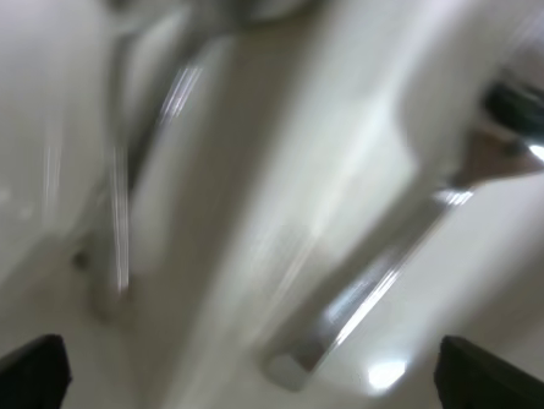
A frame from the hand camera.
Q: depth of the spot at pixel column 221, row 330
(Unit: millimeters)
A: 171 millimetres.
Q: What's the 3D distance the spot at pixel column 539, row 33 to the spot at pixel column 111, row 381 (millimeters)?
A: 190 millimetres.
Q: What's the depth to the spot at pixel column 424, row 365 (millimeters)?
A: 148 millimetres.
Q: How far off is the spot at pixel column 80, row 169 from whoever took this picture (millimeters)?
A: 153 millimetres.
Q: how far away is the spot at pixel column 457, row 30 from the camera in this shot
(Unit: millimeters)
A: 98 millimetres.
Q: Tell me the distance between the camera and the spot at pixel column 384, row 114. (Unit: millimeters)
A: 112 millimetres.
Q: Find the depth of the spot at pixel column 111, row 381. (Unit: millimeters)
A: 168 millimetres.
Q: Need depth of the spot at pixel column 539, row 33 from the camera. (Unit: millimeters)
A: 94 millimetres.
